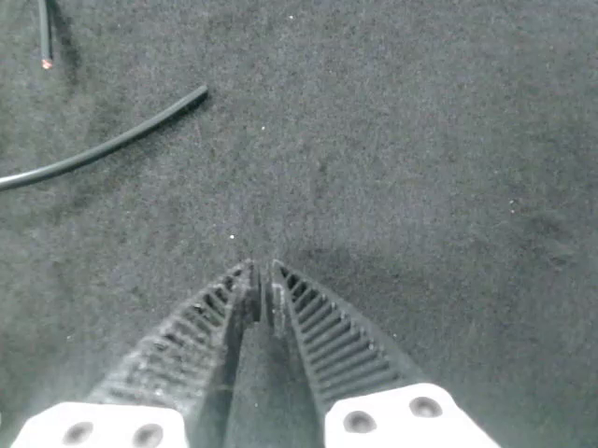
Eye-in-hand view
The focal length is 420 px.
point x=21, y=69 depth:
14.9cm
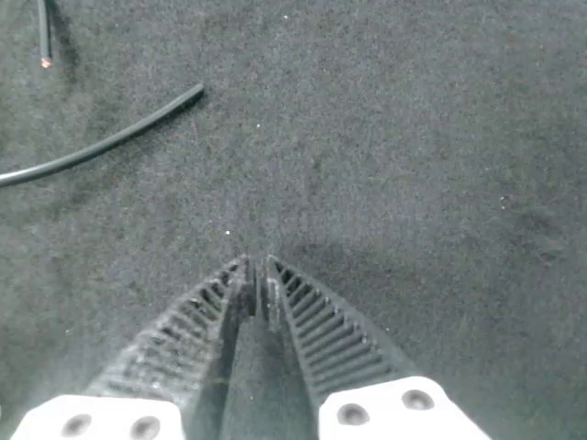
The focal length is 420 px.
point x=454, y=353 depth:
13.1cm
